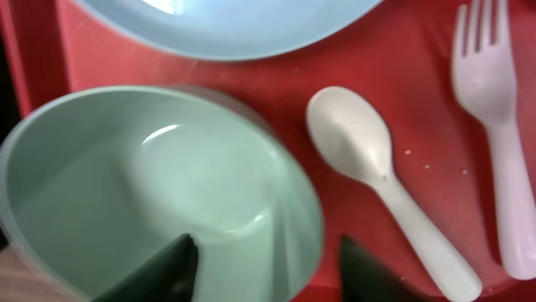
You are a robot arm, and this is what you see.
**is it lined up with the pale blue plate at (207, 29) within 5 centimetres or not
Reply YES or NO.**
NO

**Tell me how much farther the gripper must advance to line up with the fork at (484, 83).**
55 millimetres

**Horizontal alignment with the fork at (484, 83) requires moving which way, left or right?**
Right

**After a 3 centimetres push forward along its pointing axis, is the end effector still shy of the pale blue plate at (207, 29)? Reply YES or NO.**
YES

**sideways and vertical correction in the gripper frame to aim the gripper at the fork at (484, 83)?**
100 millimetres right / 46 millimetres up

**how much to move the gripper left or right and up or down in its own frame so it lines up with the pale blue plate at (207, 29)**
27 millimetres left / 68 millimetres up

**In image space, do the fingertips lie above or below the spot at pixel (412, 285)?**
Above

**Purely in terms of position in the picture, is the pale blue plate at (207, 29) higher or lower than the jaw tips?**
Higher

